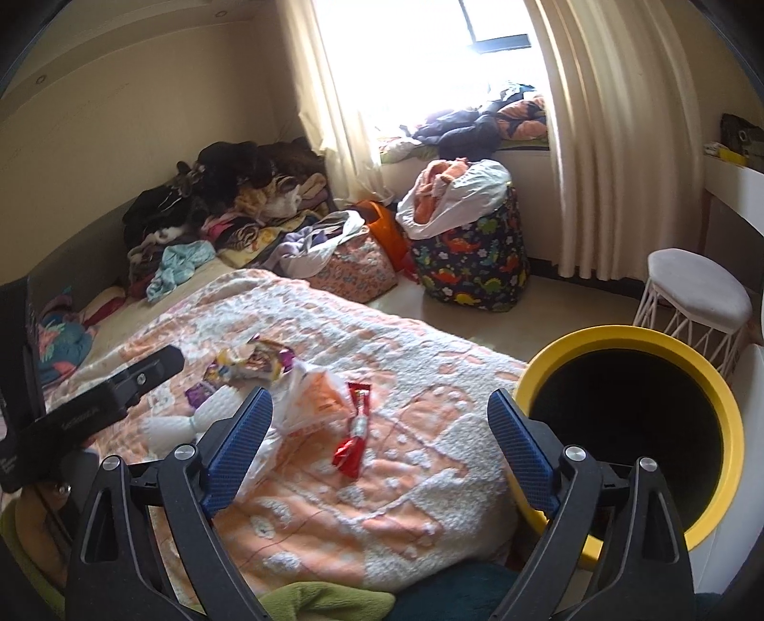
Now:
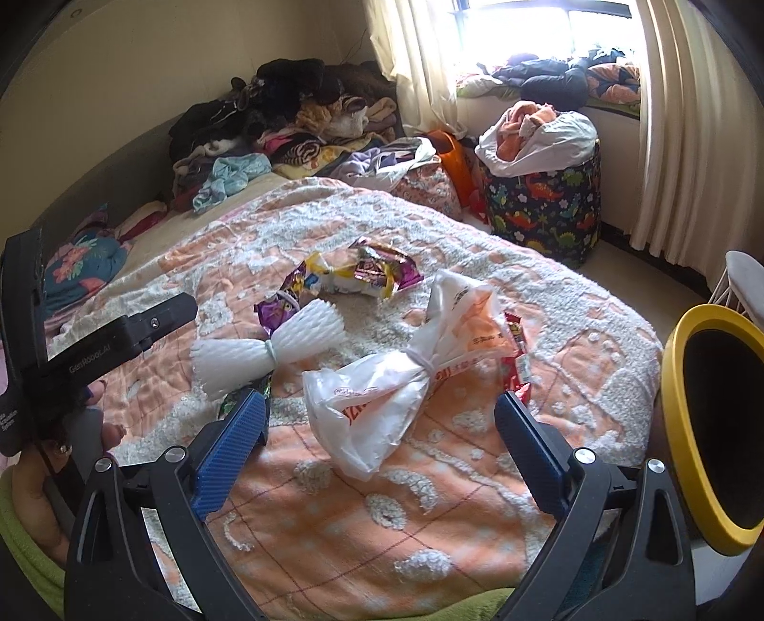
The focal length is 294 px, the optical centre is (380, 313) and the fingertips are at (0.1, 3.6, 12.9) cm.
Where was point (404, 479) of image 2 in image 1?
[270, 504]
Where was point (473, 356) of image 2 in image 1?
[319, 419]
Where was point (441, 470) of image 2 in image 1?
[295, 499]
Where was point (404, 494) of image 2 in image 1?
[271, 515]
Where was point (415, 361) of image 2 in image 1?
[273, 425]
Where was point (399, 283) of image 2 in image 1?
[284, 368]
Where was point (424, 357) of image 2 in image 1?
[278, 422]
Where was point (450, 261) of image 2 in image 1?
[329, 343]
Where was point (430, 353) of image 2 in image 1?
[282, 419]
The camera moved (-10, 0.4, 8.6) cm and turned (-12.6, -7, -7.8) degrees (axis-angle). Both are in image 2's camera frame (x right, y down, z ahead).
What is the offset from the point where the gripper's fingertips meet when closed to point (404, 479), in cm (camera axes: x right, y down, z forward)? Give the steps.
Same point in image 1: (270, 504)
Lens distortion: too large to triangulate
Estimated depth ≈ 15.5 cm
Right of the camera ≈ 1.5 cm
Down from the camera ≈ 9.9 cm
From the fingertips = (right, down, depth) − fingertips = (1.5, 9.9, 15.5) − (0.1, 3.6, 12.9) = (1.4, 6.3, 2.6) cm
Would closing now pinch that exact spot? no
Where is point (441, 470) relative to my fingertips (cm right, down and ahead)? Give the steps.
Same point in image 1: (295, 499)
Lens distortion: too large to triangulate
Estimated depth ≈ 16.0 cm
Right of the camera ≈ 3.8 cm
Down from the camera ≈ 9.7 cm
From the fingertips = (right, down, depth) − fingertips = (3.8, 9.7, 16.0) − (0.1, 3.6, 12.9) = (3.7, 6.1, 3.1) cm
Would closing now pinch that exact spot? no
